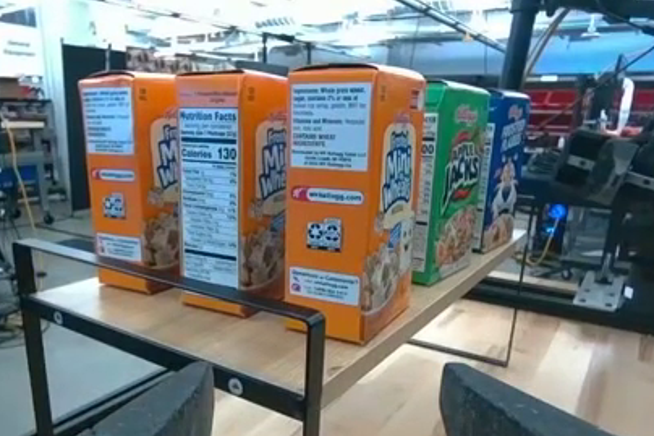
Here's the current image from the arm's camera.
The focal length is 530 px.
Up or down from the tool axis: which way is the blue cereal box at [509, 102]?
For pointing at the blue cereal box at [509, 102], the required vertical shift in the gripper's frame is up.

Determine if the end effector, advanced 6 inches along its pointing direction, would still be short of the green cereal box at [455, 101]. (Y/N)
Y

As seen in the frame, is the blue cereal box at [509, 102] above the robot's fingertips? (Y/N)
Y.

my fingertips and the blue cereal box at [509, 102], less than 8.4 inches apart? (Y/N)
N

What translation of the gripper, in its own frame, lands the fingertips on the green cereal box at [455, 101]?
It's 9.3 centimeters to the right, 5.7 centimeters up and 23.7 centimeters forward.

